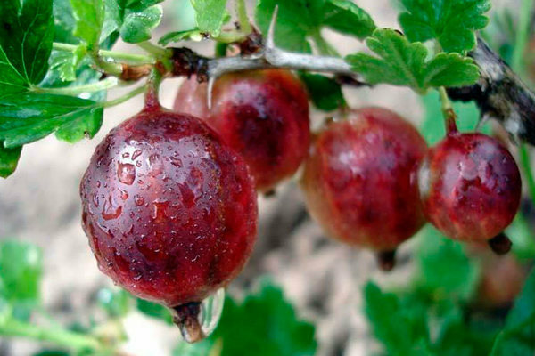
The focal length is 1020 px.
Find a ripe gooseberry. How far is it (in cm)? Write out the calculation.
Position in the image: (169, 211)
Opposite edges: (143, 111), (200, 337)
Apparent span = √((200 − 143)² + (337 − 111)²) = 233 px
Physical span ≈ 2.5 cm
Depth = focal length × physical span ÷ apparent span = 1020 × 2.5 ÷ 233 = 10.9 cm
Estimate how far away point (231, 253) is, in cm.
11.3
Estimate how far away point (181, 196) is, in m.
0.110
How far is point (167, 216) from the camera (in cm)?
10.9
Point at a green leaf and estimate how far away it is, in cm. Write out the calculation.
Position in the image: (411, 64)
Opposite edges: (348, 56), (478, 76)
Apparent span = √((478 − 348)² + (76 − 56)²) = 132 px
Physical span ≈ 1.5 cm
Depth = focal length × physical span ÷ apparent span = 1020 × 1.5 ÷ 132 = 11.6 cm
